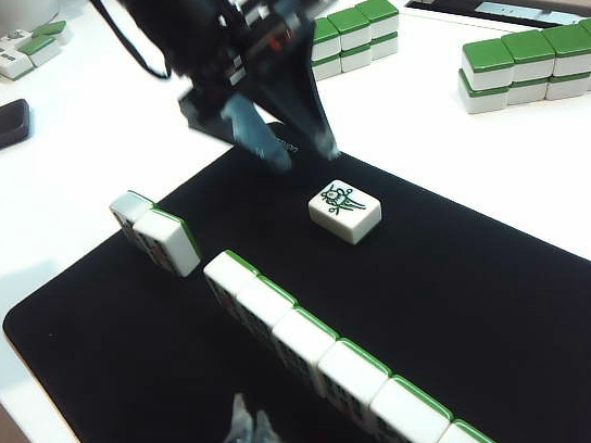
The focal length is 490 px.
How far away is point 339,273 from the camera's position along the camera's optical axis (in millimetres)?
339

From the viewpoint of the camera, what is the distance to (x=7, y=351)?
0.350 meters

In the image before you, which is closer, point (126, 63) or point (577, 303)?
point (577, 303)

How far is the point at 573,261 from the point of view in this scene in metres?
0.313

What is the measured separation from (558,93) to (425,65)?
132 millimetres

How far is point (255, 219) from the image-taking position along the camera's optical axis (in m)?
0.390

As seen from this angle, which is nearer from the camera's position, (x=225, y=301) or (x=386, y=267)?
(x=225, y=301)

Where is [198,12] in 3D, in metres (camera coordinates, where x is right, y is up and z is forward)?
(-0.060, 0.129, 0.309)

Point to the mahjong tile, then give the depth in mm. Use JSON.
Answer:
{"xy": [344, 210], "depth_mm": 348}

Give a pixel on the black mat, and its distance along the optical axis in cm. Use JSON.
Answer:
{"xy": [552, 327], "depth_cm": 28.6}

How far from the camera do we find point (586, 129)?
397mm

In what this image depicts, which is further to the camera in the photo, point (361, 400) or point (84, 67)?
point (84, 67)

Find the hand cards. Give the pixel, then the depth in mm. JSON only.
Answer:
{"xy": [321, 365], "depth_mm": 248}

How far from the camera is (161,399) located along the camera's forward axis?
29.9 cm

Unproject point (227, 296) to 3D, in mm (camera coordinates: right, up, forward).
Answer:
(-42, -46, 302)

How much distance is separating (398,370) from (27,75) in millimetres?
623

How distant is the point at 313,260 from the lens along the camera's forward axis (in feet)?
1.153

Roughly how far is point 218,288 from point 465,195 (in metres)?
0.197

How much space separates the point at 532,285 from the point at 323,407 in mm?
150

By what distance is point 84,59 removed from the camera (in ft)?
2.173
